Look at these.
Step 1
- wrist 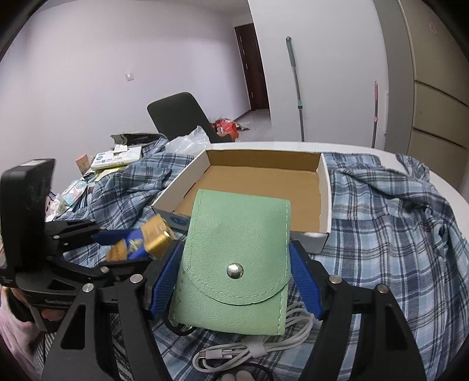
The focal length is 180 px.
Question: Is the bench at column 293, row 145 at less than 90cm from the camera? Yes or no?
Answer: yes

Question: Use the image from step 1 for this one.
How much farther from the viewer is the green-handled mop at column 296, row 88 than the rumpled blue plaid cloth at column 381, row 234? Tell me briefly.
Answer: Looks like 90.6cm.

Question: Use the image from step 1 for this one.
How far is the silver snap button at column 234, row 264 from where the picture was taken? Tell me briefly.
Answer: 10.3cm, roughly.

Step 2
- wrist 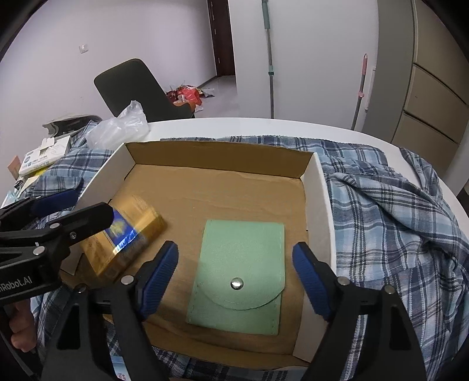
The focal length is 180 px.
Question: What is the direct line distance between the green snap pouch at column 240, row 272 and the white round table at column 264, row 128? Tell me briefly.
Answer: roughly 23.9cm

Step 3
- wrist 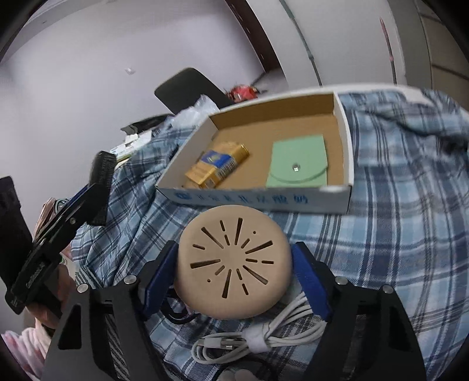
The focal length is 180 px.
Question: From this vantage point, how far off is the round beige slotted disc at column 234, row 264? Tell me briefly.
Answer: Approximately 10.5cm.

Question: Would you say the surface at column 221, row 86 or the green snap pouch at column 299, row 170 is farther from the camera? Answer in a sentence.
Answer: The surface at column 221, row 86 is the more distant one.

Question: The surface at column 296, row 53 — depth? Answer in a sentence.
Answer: It's 89.9cm away.

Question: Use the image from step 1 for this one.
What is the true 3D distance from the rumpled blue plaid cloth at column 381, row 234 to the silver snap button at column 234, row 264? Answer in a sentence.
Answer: I'd say 20.6cm.

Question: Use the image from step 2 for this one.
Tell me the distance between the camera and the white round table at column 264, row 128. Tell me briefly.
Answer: Depth: 28.9cm.

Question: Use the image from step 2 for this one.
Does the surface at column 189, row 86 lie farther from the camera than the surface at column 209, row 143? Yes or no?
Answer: yes

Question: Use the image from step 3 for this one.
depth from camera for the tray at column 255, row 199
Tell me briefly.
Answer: Looks like 17.2cm.

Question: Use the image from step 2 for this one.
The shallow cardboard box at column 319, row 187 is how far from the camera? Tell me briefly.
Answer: About 14.3cm.

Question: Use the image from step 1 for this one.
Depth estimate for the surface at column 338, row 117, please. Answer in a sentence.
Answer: It's 107.6cm away.

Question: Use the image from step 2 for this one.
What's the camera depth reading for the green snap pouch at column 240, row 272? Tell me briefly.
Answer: Looks like 13.1cm.

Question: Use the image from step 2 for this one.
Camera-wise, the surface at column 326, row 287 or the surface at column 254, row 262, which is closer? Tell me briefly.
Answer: The surface at column 326, row 287.

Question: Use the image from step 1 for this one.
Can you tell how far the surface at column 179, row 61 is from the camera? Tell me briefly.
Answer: About 184.7cm from the camera.

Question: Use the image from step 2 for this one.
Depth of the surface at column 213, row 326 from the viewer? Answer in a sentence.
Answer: I'd estimate 10.8cm.

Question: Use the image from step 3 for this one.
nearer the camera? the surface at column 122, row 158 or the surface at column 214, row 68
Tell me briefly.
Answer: The surface at column 122, row 158, I think.

